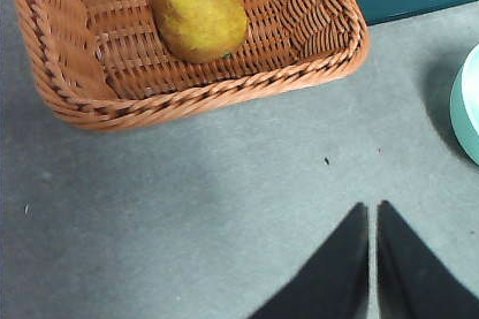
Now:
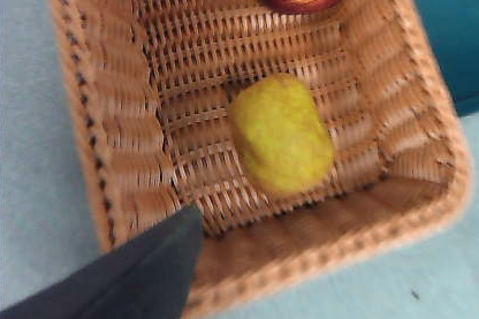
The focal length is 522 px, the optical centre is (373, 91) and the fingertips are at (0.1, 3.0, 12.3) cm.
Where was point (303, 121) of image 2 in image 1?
out of view
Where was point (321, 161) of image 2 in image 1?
[237, 24]
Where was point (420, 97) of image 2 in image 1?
out of view
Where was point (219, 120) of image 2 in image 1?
[140, 8]
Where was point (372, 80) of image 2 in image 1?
out of view
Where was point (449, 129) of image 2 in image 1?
[349, 3]
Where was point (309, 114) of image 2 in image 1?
out of view
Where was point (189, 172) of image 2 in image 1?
[112, 47]
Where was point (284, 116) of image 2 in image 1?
out of view
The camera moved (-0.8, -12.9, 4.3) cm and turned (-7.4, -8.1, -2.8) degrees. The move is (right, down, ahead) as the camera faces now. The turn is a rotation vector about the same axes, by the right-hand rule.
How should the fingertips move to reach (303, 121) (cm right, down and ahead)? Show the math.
Match in image 1: out of view, so can't triangulate
Estimated depth ≈ 29.2 cm
Right of the camera = (x − centre x) × depth / focal length = (303 − 373) × 29.2 / 522 = -3.9 cm
Down from the camera = (y − centre y) × depth / focal length = (121 − 91) × 29.2 / 522 = 1.7 cm
Offset = (right, down, depth) − fingertips = (-3.9, 1.7, 29.2) − (0.1, 3.0, 12.3) = (-4.0, -1.3, 16.9) cm
Between the fingers? no
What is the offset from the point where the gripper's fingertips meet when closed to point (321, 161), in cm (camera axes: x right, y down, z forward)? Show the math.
Match in image 1: (237, 24)
Lens distortion: small
Without the rotation = (237, 24) rotated by (7.4, 8.1, 2.8) degrees = (316, -48)
Parallax in y = -48 − 161 = -209 px
Pixels from centre = -48 − 91 = -139 px
Depth = (focal length × move down − pixels from centre × move ahead) / parallax = (522 × (-12.9) − (-139) × 4.3) / (-209) = (-6733.8 − (-597.7)) / (-209) = -6136.1 / (-209) = 29.4 cm
Right of the camera = (x − centre x) × depth / focal length = (321 − 373) × 29.4 / 522 = -2.9 cm
Down from the camera = (y − centre y) × depth / focal length = (161 − 91) × 29.4 / 522 = 3.9 cm
Offset = (right, down, depth) − fingertips = (-2.9, 3.9, 29.4) − (0.1, 3.0, 12.3) = (-3.0, 0.9, 17.1) cm
Between the fingers? no
